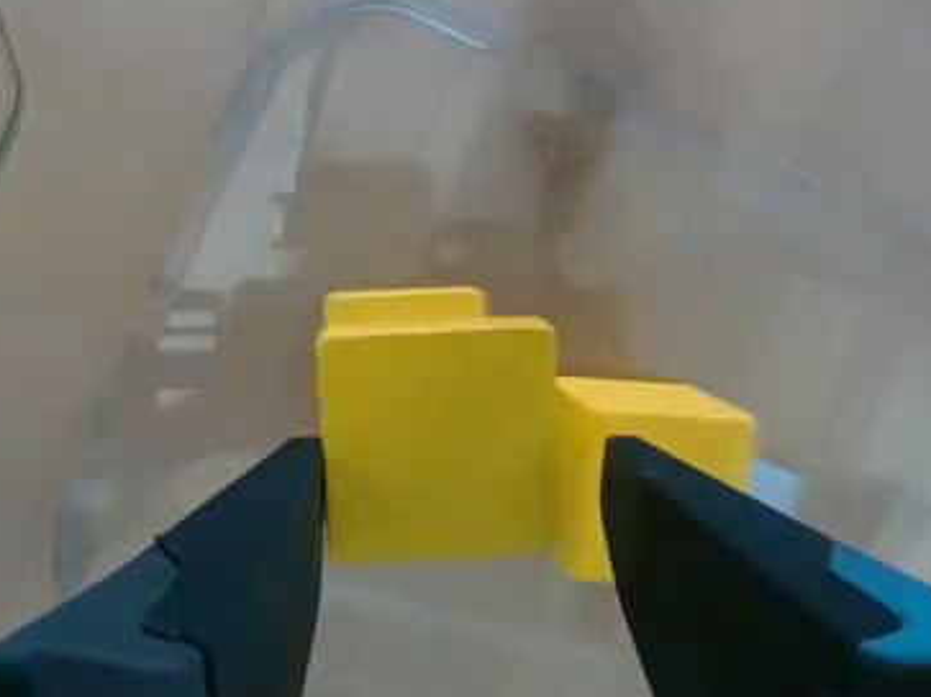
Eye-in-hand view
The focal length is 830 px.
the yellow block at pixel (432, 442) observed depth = 12 cm
